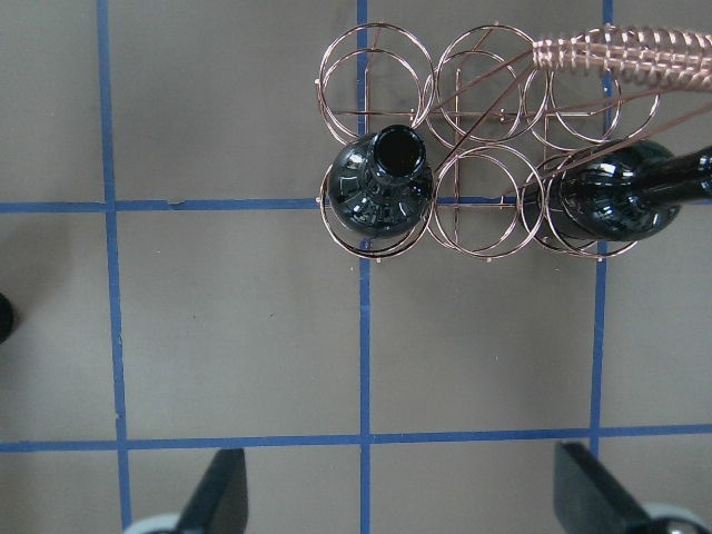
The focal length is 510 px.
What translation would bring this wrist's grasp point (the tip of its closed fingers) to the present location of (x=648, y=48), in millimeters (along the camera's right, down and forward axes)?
(91, -137, 22)

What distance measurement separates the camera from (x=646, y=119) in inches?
19.88

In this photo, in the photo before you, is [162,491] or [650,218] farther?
[162,491]

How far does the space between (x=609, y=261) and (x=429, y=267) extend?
18.2 cm

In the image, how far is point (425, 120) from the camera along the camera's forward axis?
498mm

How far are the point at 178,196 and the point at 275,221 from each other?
0.315 ft

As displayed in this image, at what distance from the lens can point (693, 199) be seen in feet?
0.919

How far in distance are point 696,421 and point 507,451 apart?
0.204 metres

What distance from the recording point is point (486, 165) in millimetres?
505

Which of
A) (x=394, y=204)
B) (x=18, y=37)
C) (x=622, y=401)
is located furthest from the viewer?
(x=622, y=401)

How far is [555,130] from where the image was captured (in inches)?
19.83

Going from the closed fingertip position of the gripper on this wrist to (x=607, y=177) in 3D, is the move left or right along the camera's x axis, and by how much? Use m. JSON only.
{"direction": "right", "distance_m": 0.154}

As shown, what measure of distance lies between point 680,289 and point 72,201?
0.611 metres

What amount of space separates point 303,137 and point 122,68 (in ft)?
0.591

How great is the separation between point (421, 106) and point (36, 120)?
1.192 feet

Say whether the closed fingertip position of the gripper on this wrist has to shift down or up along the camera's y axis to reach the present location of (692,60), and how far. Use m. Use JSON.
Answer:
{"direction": "up", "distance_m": 0.133}

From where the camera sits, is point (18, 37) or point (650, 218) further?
point (18, 37)

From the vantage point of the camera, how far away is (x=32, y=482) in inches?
20.47

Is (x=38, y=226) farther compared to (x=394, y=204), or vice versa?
(x=38, y=226)

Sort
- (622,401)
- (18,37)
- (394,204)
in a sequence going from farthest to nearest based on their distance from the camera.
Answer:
1. (622,401)
2. (18,37)
3. (394,204)

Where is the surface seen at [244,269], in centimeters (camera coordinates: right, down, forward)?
(-11.7, 0.6, 50.7)

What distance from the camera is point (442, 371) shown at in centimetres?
52.4

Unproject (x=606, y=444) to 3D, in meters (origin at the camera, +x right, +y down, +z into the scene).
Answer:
(0.257, 0.190, 0.539)

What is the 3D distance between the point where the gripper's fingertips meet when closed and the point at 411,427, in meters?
0.387

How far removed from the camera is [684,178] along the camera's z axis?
0.914ft

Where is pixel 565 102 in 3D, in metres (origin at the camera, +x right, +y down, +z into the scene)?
(0.199, -0.158, 0.504)

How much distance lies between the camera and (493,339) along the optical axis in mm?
523
